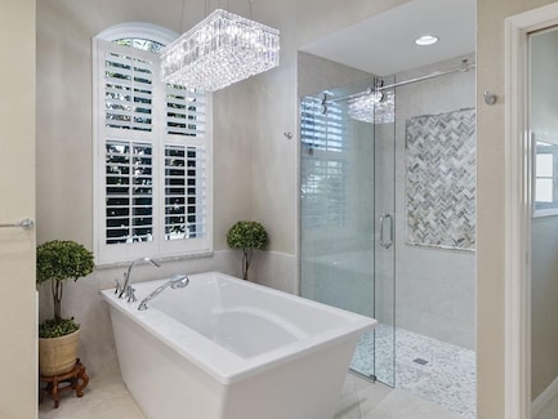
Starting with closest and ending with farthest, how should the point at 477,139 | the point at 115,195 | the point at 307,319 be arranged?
the point at 477,139 → the point at 307,319 → the point at 115,195

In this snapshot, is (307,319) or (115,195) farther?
(115,195)

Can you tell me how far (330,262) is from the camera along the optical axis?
3363 millimetres

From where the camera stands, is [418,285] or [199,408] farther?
[418,285]

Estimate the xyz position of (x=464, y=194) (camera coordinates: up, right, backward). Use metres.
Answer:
(0.14, 1.65, -3.42)

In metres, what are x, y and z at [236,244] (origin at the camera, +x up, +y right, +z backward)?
(-0.32, -0.38, -3.64)

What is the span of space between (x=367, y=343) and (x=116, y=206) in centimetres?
224

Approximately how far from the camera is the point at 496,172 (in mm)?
2108

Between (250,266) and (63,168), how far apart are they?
6.12 feet

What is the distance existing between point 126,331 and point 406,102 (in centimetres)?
318

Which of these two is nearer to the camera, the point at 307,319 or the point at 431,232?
the point at 307,319

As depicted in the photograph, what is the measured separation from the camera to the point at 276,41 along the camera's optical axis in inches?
98.0

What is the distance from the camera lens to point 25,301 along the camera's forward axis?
2307 mm

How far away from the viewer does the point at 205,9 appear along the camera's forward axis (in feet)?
12.0

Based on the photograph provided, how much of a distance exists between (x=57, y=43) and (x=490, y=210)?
3104mm

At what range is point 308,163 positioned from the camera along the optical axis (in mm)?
3427

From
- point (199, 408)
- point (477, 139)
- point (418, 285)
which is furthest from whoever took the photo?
point (418, 285)

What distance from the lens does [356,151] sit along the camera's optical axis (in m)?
3.23

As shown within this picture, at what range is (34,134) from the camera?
2.31 metres

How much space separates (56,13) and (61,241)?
1.63 metres

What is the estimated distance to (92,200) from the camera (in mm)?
3061

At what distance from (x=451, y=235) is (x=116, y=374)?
9.97 feet

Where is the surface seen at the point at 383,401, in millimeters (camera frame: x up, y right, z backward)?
(-1287, 705, -2637)
